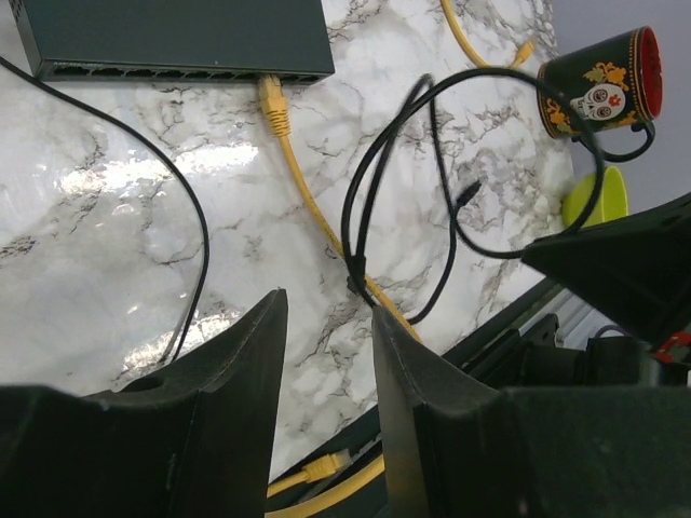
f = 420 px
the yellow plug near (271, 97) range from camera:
24 centimetres.
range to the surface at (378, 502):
32 centimetres.
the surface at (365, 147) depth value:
32 centimetres.
